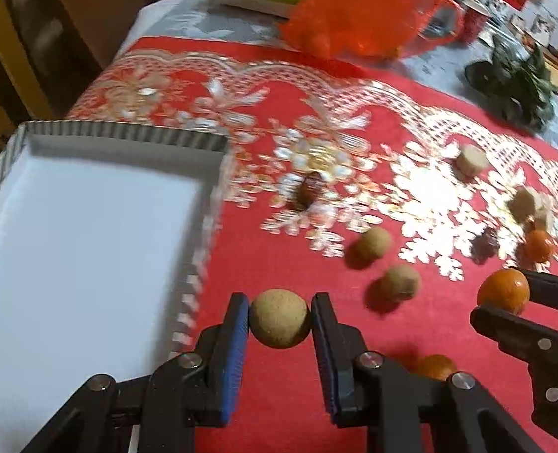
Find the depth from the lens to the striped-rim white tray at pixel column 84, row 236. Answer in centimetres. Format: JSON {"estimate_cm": 20.3}
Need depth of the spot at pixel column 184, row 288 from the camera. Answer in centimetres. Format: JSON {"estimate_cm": 19.3}
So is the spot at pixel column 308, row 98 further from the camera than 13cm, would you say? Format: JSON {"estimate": true}
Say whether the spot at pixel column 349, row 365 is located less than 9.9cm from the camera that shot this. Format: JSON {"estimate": true}
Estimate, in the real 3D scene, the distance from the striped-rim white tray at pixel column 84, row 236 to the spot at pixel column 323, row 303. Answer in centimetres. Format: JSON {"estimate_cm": 19.3}
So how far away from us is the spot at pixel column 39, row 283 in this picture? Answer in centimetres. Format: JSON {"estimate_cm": 18.1}
